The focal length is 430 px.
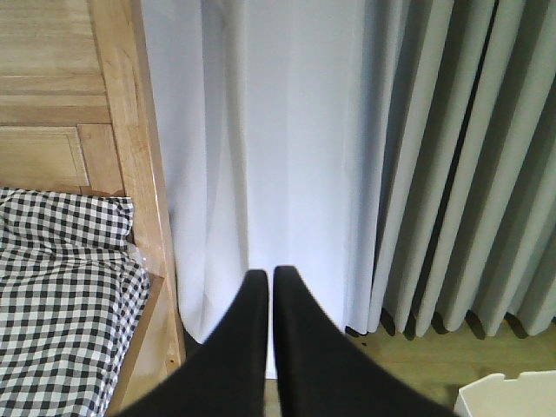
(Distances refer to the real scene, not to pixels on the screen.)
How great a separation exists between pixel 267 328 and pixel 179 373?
2.3 centimetres

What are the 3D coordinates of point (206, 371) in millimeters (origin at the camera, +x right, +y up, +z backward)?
(-10, -29, -71)

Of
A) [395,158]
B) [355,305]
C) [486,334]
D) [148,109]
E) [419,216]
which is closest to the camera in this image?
[148,109]

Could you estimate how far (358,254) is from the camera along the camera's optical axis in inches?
44.78

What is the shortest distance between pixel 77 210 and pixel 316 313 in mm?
808

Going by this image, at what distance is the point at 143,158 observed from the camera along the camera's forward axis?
2.604 feet

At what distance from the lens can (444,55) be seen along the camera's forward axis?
0.947m

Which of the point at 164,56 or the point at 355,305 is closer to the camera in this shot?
the point at 164,56

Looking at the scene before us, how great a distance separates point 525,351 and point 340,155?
2.931 ft

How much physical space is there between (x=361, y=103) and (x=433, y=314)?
0.794 m

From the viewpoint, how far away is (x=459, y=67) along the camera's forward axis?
35.83 inches

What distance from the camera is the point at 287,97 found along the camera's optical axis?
855 millimetres

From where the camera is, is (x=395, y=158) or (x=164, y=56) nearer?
(x=164, y=56)

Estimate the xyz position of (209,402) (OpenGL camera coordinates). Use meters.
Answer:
(-0.008, -0.030, -0.061)

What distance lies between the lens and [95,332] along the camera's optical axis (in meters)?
0.638

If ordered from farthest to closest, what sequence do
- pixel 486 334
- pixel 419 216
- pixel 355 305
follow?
pixel 486 334, pixel 355 305, pixel 419 216

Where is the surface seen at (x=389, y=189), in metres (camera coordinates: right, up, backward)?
(0.296, 0.004, -1.065)

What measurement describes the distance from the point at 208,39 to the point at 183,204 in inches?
13.69

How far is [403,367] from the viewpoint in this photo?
122.2 cm

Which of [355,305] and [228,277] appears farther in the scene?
[355,305]

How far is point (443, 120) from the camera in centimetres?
97.6

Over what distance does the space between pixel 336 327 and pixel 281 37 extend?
30.85 inches

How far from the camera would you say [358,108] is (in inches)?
33.85
